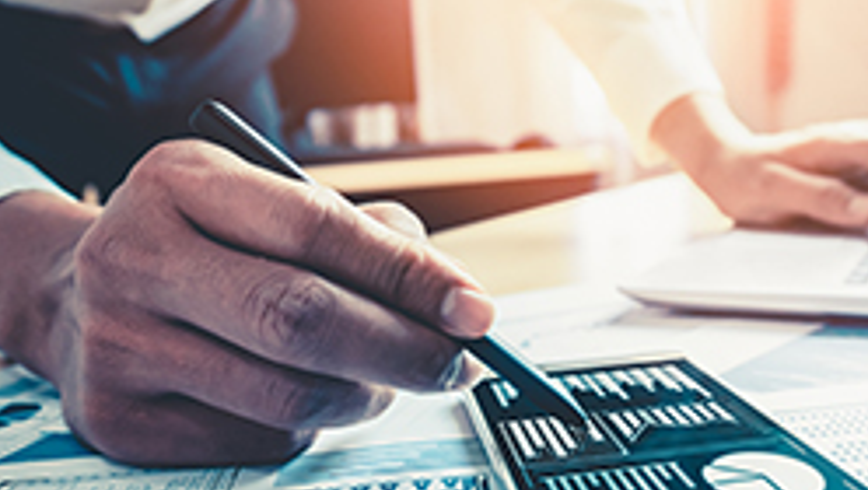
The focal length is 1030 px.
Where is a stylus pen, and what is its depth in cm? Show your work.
Pixel: (481, 344)
Opposite edges: (201, 106), (582, 425)
Apparent size = sqrt((582 - 201)^2 + (425 - 106)^2) = 497 px
Actual size ≈ 11.5 cm
Distance = focal length * actual size / apparent size = 1030 * 11.5 / 497 = 23.8 cm
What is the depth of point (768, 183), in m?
0.49
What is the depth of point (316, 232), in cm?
21.5
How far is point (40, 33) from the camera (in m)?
0.54
